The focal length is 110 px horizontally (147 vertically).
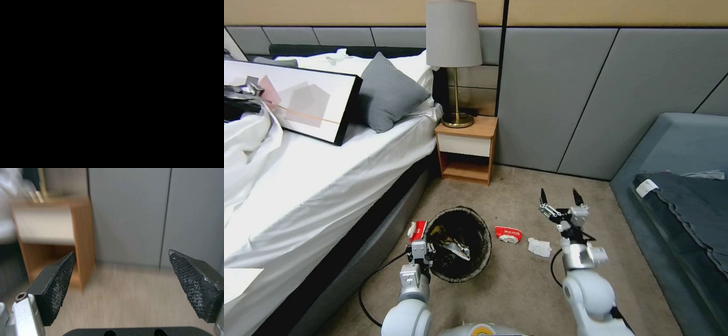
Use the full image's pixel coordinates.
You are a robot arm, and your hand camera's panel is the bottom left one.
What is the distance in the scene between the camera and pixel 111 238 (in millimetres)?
926

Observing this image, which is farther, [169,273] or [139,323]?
[169,273]

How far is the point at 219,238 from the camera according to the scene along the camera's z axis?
0.72 meters

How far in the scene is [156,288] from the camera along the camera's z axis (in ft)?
2.40

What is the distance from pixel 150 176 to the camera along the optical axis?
2.328 ft

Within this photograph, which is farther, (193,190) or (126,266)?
(126,266)

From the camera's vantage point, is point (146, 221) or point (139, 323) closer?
point (139, 323)

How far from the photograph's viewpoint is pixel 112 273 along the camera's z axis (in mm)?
871

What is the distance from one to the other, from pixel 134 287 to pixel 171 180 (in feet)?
1.80

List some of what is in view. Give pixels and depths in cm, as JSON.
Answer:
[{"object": "nightstand", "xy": [53, 238], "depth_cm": 66.4}]

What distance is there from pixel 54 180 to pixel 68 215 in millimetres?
398

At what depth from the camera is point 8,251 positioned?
0.69 m

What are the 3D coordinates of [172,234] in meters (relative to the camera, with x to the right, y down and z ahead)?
(0.423, -0.095, 0.793)

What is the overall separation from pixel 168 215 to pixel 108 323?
2.062 ft

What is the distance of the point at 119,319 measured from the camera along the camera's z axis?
557mm

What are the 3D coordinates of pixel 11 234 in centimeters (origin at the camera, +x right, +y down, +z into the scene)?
(-59.1, -8.1, 65.9)

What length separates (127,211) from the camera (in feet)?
2.69

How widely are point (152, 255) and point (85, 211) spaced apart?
0.56 metres
